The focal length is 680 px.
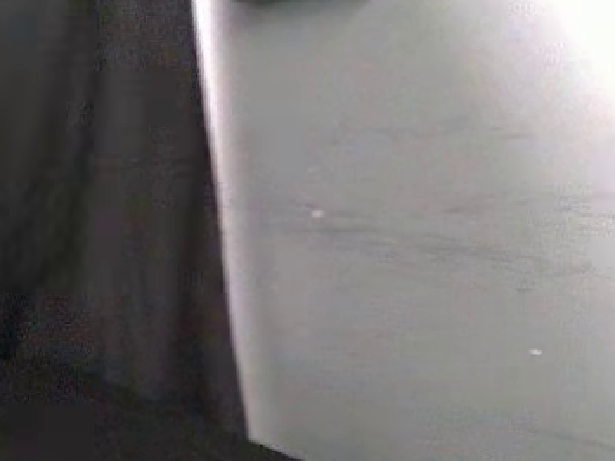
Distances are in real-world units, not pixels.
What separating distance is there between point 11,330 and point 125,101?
1.172 feet

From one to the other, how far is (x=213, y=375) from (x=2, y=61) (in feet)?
1.639

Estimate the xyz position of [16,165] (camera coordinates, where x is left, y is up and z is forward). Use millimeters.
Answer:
(387, 86, 914)

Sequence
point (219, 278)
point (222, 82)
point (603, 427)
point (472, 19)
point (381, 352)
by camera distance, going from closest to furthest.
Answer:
point (603, 427) < point (472, 19) < point (381, 352) < point (219, 278) < point (222, 82)

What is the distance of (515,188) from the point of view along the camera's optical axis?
2.404 feet

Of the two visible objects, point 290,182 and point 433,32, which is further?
point 290,182

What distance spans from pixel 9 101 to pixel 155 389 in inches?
17.58

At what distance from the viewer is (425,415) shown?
845 millimetres

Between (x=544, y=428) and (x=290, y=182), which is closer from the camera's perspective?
(x=544, y=428)

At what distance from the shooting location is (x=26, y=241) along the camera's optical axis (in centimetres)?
93.2

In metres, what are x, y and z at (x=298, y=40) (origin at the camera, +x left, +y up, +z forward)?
(0.011, 0.254, 0.930)

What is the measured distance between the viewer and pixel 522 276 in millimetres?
737

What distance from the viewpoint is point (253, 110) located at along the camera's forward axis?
1004 millimetres

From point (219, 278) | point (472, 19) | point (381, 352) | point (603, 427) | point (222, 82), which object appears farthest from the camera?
point (222, 82)

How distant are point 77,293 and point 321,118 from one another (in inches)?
16.90

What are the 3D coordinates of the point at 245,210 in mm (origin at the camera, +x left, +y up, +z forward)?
(94, 29, 1042)

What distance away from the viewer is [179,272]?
0.994 m

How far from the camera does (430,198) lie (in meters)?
0.809

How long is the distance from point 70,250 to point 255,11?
429 millimetres

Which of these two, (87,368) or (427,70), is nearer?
(427,70)

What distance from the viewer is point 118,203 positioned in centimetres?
99.8

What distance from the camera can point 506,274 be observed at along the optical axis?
75.0cm

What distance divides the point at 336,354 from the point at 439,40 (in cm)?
43.1
